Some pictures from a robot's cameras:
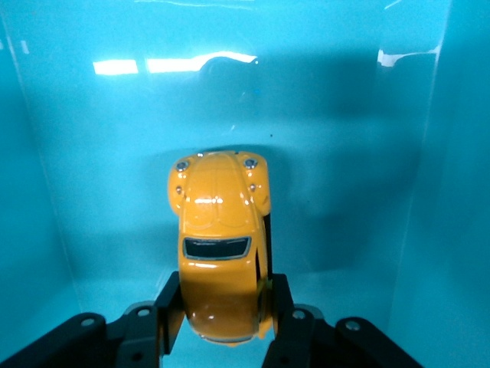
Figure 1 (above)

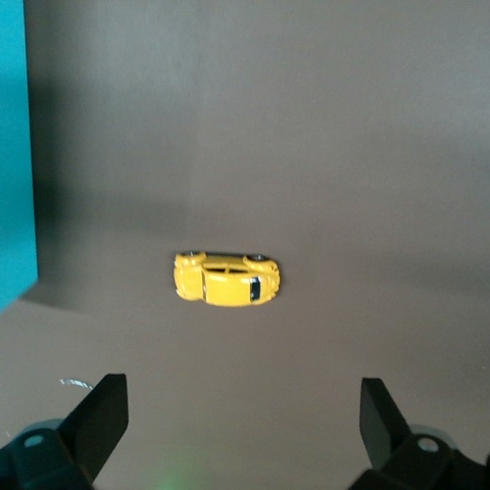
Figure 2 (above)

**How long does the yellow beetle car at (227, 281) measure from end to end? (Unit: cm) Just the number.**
10.7

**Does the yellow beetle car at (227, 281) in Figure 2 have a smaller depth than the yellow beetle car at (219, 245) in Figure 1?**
no

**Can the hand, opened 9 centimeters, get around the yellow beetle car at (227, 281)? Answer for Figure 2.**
yes

